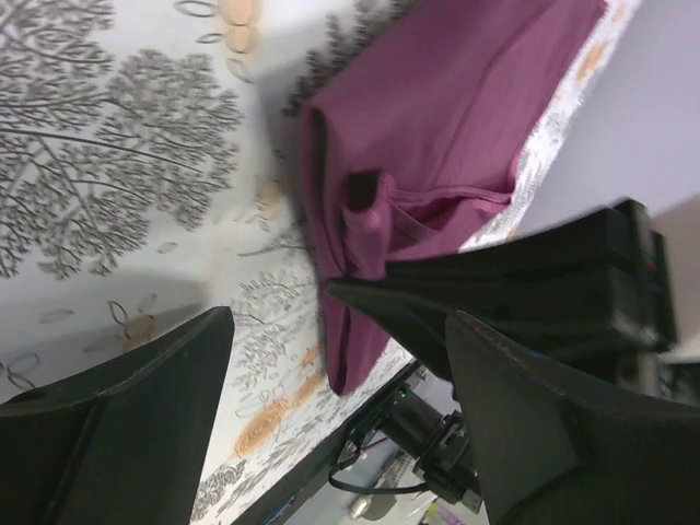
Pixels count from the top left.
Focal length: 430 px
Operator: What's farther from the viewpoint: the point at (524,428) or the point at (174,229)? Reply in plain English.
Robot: I think the point at (174,229).
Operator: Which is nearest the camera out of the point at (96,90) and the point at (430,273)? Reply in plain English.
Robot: Looks like the point at (96,90).
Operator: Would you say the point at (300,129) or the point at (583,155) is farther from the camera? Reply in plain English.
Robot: The point at (583,155), I'd say.
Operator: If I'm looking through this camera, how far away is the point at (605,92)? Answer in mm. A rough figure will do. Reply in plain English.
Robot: Roughly 532 mm from the viewpoint.
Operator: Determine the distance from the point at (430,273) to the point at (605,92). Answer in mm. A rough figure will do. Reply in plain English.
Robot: It's about 504 mm.
